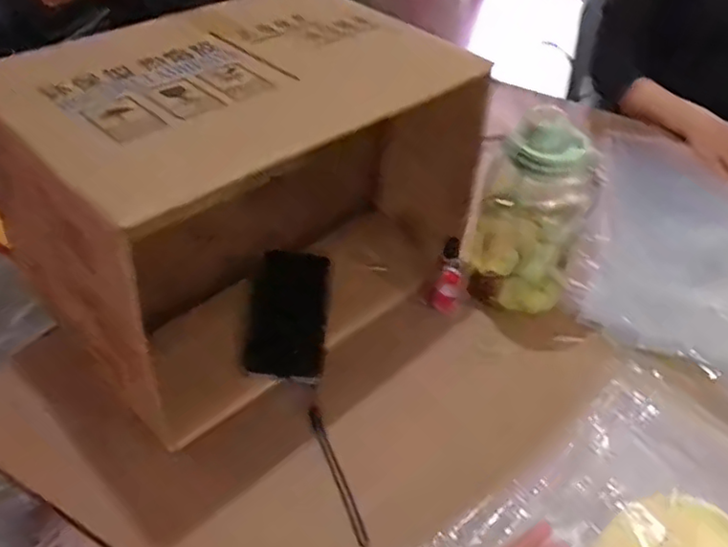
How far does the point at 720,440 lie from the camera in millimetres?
582

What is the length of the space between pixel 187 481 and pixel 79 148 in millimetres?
366

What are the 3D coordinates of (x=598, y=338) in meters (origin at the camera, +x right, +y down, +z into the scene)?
(0.230, 0.064, 0.624)

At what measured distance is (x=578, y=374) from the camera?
610 millimetres

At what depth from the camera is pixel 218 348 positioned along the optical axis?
2.049 ft

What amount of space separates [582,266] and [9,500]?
117.3 cm

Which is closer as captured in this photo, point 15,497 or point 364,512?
point 364,512

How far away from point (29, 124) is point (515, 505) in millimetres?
533

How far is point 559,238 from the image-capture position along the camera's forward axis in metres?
0.640

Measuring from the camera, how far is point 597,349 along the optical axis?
2.030ft

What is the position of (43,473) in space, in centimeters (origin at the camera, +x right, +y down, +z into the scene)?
(-33.7, 21.1, 67.7)

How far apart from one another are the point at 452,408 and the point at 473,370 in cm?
4.1

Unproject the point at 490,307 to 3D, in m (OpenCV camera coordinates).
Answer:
(0.144, 0.039, 0.730)

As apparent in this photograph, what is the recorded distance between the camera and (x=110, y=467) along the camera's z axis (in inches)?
27.19

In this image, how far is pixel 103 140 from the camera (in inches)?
24.74

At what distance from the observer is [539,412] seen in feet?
1.985

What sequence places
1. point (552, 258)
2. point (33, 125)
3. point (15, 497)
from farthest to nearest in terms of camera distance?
point (15, 497) → point (552, 258) → point (33, 125)

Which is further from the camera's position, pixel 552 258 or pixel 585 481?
pixel 552 258

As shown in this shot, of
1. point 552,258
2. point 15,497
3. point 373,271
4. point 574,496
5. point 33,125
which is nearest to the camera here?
point 574,496

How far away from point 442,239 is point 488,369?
191mm

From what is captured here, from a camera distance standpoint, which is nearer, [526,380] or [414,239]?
[526,380]

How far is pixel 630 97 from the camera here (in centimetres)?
113.4

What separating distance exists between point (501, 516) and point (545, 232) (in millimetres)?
272
